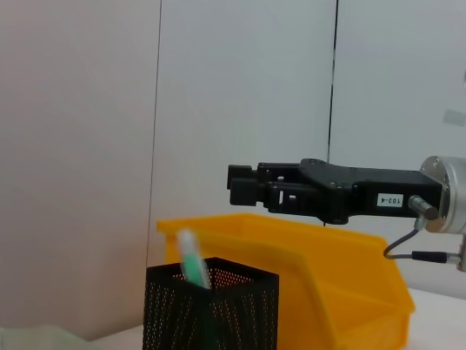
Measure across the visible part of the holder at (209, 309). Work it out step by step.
True size: about 9.5 cm
Edges: (144, 304), (277, 304)
Apparent size = 277 - 144 = 133 px
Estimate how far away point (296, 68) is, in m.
0.818
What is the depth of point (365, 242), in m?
0.520
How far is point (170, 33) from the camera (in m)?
0.613
